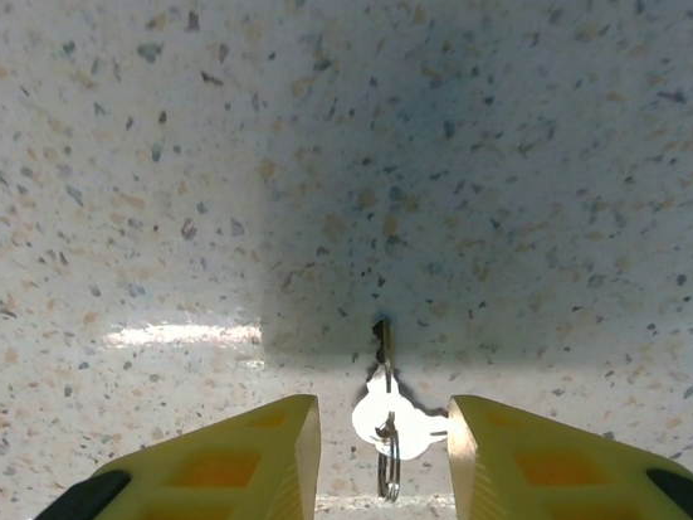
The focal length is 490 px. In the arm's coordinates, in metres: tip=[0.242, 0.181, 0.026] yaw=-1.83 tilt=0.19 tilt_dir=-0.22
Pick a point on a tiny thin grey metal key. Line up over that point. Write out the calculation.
Tiny thin grey metal key: at (382, 399)
Where the gripper would land: (384, 373)
Gap right in the image ≈ 0.000 m
Gap up in the image ≈ -0.007 m
Image right, in the arm's axes = (cos(yaw), sin(yaw)) = (cos(-1.83), sin(-1.83)) = (-0.256, -0.967)
Image up, in the arm's axes = (-sin(yaw), cos(yaw)) = (0.967, -0.256)
Move = gap right * image right + gap up * image up = 0.000 * (-0.256, -0.967) + (-0.007) * (0.967, -0.256) = (-0.007, 0.002) m
Target = tip + move = (0.242, 0.181) + (-0.007, 0.002) = (0.235, 0.183) m
Distance to move = sqrt((-0.007)^2 + 0.002^2) = 0.007 m
Lined up before the move (within 0.02 m)? 0.007 < 0.02, so yes
